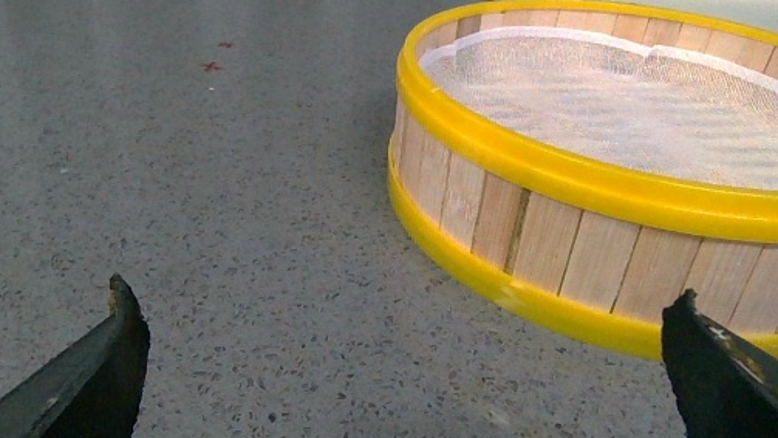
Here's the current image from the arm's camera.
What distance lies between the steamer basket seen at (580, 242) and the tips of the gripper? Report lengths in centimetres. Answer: The gap is 12.1 cm.
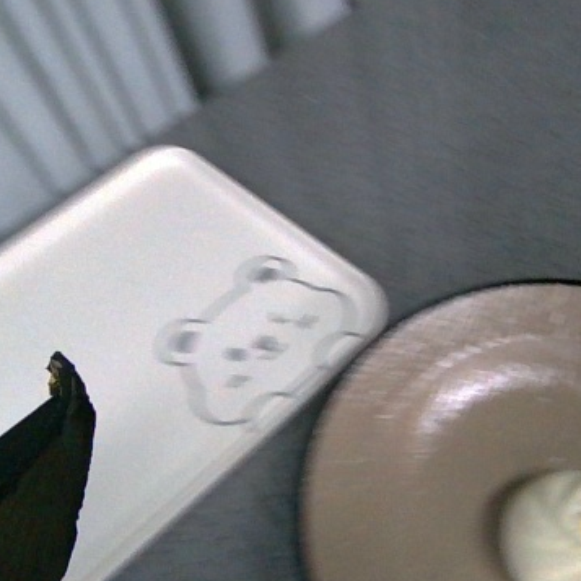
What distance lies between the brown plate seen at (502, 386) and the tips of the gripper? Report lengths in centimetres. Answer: The gap is 23.4 cm.
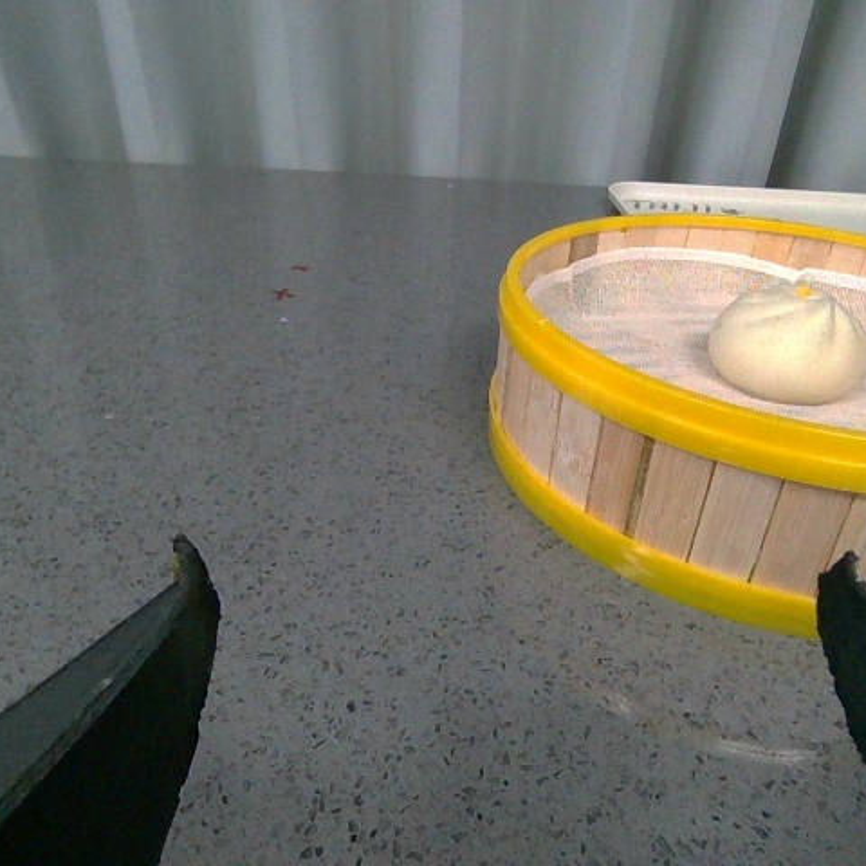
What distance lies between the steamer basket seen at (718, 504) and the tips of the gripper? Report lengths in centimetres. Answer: The gap is 11.9 cm.
